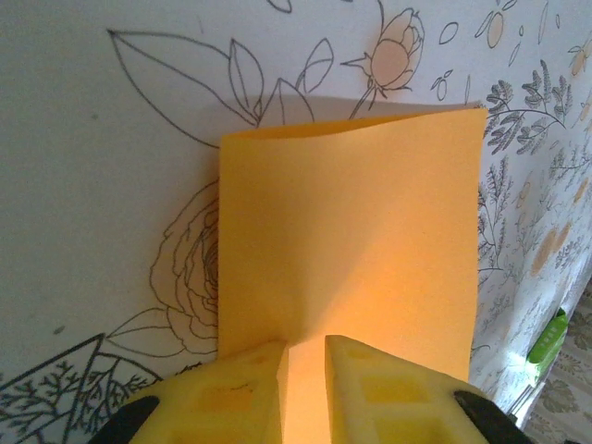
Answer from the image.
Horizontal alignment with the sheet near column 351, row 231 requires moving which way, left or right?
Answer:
right
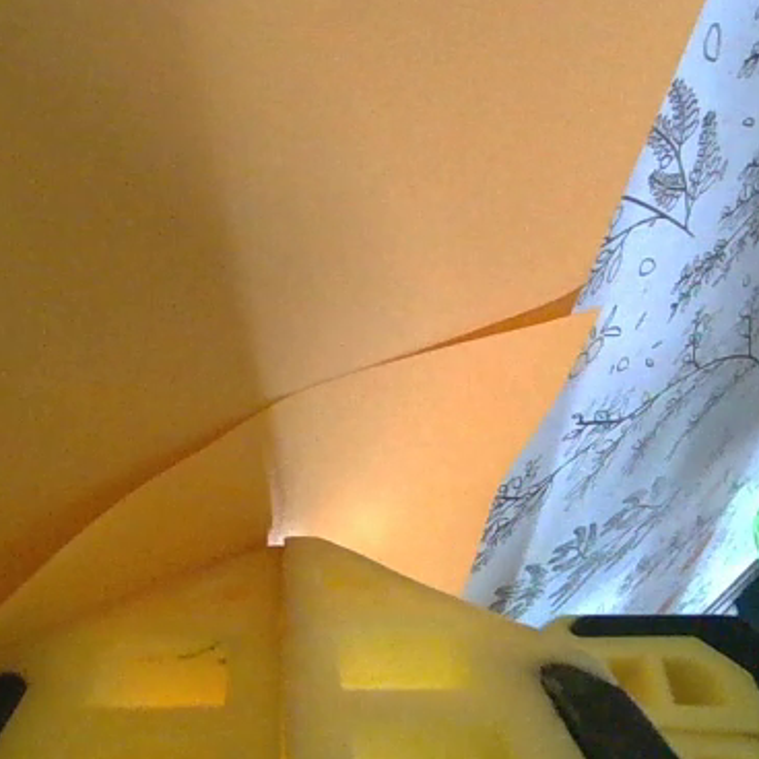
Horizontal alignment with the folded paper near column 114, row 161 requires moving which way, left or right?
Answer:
left
